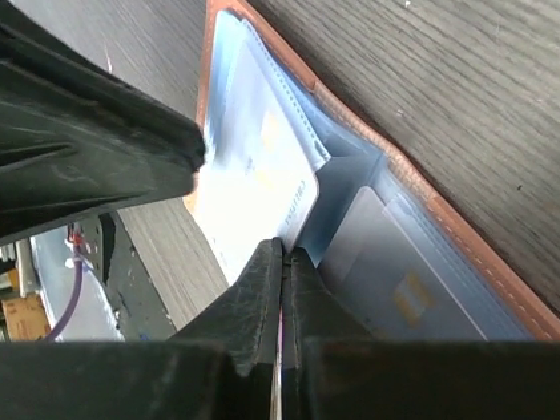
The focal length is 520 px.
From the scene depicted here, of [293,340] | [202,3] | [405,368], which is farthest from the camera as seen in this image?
[202,3]

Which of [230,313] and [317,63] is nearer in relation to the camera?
[230,313]

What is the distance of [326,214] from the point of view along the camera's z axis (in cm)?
13.5

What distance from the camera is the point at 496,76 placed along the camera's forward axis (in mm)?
94

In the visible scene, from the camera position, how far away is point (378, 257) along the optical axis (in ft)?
0.406

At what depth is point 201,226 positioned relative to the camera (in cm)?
22.0

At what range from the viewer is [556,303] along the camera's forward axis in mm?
94

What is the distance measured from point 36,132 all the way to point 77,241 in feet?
1.005

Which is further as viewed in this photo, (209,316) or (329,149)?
(329,149)

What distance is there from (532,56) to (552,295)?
0.142ft

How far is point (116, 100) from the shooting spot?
15.8cm

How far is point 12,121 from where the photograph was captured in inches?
5.82

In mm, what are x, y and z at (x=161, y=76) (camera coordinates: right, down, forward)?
(-53, -60, 232)

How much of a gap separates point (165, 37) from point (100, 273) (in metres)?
0.234

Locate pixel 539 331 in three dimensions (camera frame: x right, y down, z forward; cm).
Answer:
(4.9, 2.3, 9.7)

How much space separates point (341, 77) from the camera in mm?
130

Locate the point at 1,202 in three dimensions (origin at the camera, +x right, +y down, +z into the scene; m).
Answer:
(-0.088, -0.002, 0.167)

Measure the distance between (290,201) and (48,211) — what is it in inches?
3.21

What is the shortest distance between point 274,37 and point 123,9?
5.69 inches

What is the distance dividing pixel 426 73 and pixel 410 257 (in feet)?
0.132

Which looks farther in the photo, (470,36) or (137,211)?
(137,211)

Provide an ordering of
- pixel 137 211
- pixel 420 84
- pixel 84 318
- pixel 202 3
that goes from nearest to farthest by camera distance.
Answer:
1. pixel 420 84
2. pixel 202 3
3. pixel 137 211
4. pixel 84 318

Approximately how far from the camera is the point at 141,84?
0.841ft
